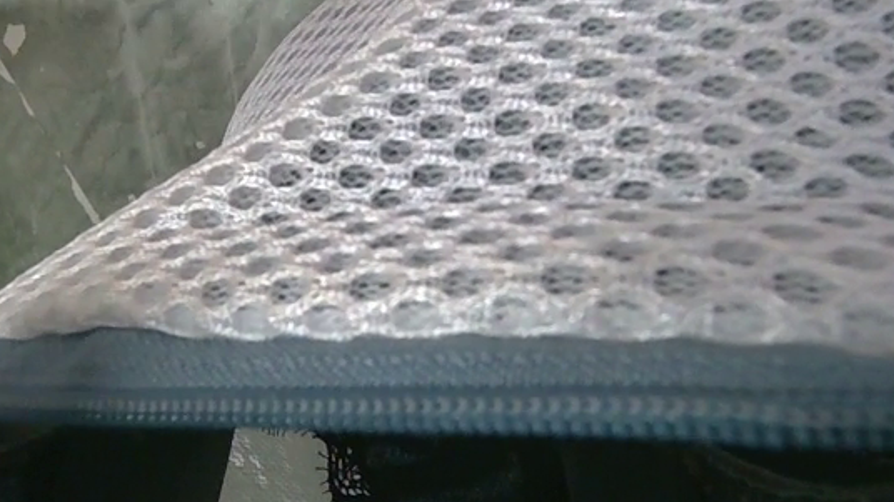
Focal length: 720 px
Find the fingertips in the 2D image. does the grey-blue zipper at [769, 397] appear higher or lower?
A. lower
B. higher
A
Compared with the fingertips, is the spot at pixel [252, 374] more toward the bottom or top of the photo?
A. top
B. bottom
B
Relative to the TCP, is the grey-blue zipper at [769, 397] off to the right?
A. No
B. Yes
B
